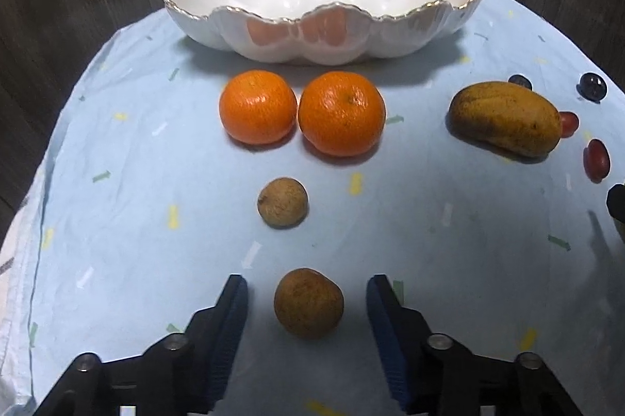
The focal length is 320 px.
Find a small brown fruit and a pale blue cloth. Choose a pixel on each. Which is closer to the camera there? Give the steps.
Small brown fruit: pixel (308, 302), depth ≈ 10.8 cm
Pale blue cloth: pixel (465, 264), depth ≈ 13.0 cm
Depths: 10.8 < 13.0
Answer: small brown fruit
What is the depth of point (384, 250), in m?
0.138
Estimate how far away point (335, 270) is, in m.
0.135
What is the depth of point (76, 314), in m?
0.125
